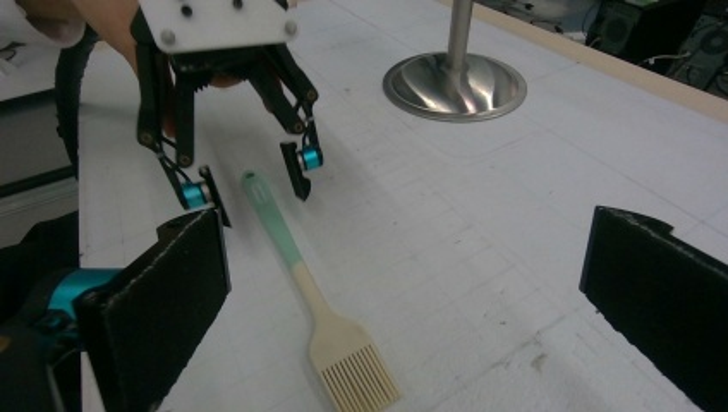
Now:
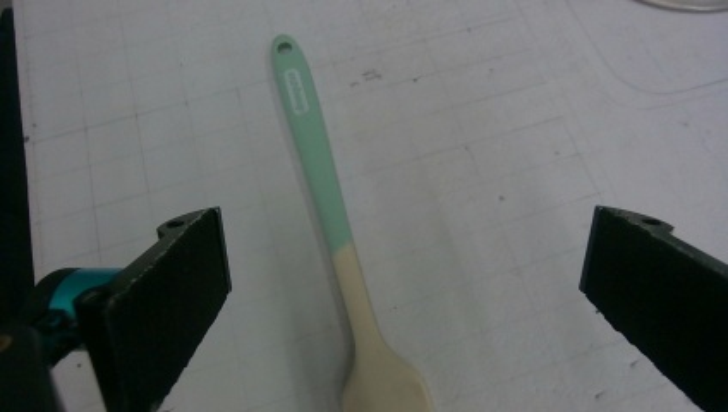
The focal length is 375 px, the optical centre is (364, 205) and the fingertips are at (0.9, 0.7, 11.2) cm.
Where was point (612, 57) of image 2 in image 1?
[442, 146]
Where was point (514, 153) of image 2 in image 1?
[397, 199]
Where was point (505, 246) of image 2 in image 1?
[403, 246]
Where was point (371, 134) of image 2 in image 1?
[308, 207]
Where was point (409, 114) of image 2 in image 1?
[330, 193]
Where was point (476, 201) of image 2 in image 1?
[379, 227]
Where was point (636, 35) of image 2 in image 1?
[452, 135]
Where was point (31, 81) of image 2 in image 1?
[88, 224]
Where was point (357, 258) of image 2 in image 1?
[308, 269]
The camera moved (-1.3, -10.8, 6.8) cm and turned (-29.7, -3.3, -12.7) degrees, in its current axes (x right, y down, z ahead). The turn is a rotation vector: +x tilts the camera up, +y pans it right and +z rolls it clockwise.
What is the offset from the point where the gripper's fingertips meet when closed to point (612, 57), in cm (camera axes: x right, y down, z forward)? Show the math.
In image 1: (442, 146)
Lens distortion: small
Corrected for the turn = (442, 146) rotated by (29.7, 3.3, 12.7) degrees = (527, -66)
Disparity in y = -66 - 57 = -123 px
Pixels from centre = -66 - 205 = -271 px
Depth = (focal length * move down - pixels from centre * move ahead) / disparity = (375 * (-10.8) - (-271) * 6.8) / (-123) = (-4050 - (-1842.8)) / (-123) = -2207.2 / (-123) = 17.9 cm
Right of the camera: about 12.0 cm
Down from the camera: about -7.2 cm
Offset = (right, down, depth) - fingertips = (12.0, -7.2, 17.9) - (0.9, 0.7, 11.2) = (11.1, -7.9, 6.7) cm
If I closed now, would that point be between the fingertips? no
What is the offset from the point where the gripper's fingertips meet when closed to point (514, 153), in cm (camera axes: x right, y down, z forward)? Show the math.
In image 1: (397, 199)
Lens distortion: small
Corrected for the turn = (397, 199) rotated by (29.7, 3.3, 12.7) degrees = (451, -4)
Disparity in y = -4 - 153 = -157 px
Pixels from centre = -4 - 205 = -209 px
Depth = (focal length * move down - pixels from centre * move ahead) / disparity = (375 * (-10.8) - (-209) * 6.8) / (-157) = (-4050 - (-1421.2)) / (-157) = -2628.8 / (-157) = 16.7 cm
Right of the camera = (x - centre x) * depth / focal length = (514 - 364) * 16.7 / 375 = 6.7 cm
Down from the camera = (y - centre y) * depth / focal length = (153 - 205) * 16.7 / 375 = -2.3 cm
Offset = (right, down, depth) - fingertips = (6.7, -2.3, 16.7) - (0.9, 0.7, 11.2) = (5.8, -3.0, 5.5) cm
If I closed now, would that point be between the fingertips? no
